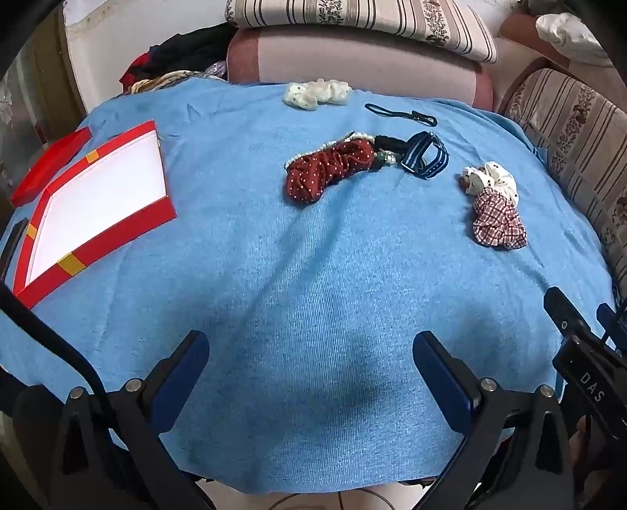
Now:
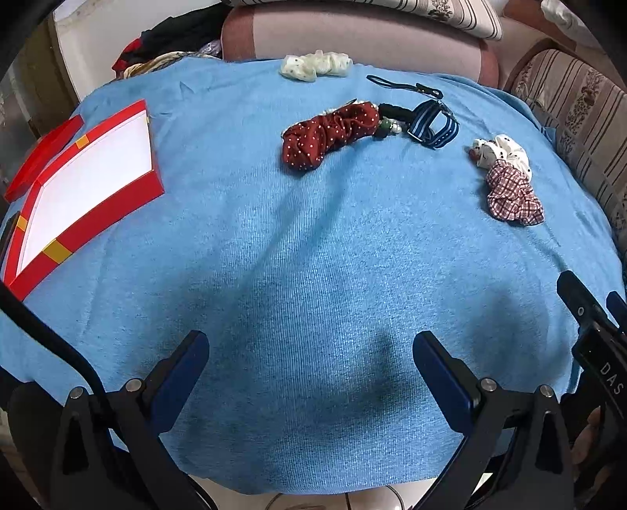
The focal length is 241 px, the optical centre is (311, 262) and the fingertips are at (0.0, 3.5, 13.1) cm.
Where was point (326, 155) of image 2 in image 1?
[325, 189]
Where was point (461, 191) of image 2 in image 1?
[449, 219]
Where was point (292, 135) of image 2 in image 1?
[295, 170]
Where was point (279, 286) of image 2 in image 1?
[283, 308]
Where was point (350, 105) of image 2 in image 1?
[348, 140]
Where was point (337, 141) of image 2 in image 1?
[335, 177]
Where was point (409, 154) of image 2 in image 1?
[401, 185]
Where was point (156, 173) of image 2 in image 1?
[169, 199]
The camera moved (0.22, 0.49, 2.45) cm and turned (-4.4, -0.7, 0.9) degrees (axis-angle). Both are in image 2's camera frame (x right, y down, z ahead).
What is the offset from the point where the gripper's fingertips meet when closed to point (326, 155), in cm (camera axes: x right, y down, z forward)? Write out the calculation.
Same point in image 1: (325, 189)
Lens distortion: too large to triangulate
Estimated depth ≈ 19.8 cm
Right of the camera ≈ 1.3 cm
Down from the camera ≈ -9.4 cm
From the fingertips = (right, down, depth) − fingertips = (1.3, -9.4, 19.8) − (0.0, 3.5, 13.1) = (1.3, -12.9, 6.7) cm
Is that point where the fingertips would close? no
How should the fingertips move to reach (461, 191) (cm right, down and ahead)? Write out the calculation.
Same point in image 1: (449, 219)
Lens distortion: too large to triangulate
Estimated depth ≈ 20.3 cm
Right of the camera ≈ 15.2 cm
Down from the camera ≈ -7.2 cm
From the fingertips = (right, down, depth) − fingertips = (15.2, -7.2, 20.3) − (0.0, 3.5, 13.1) = (15.2, -10.7, 7.2) cm
Is that point where the fingertips would close? no
